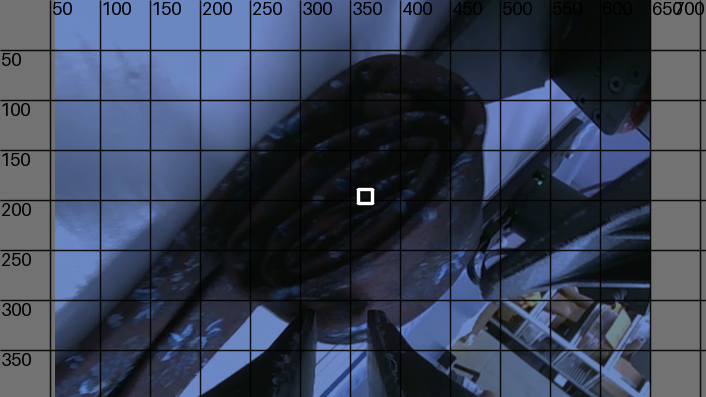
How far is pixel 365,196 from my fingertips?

40 mm

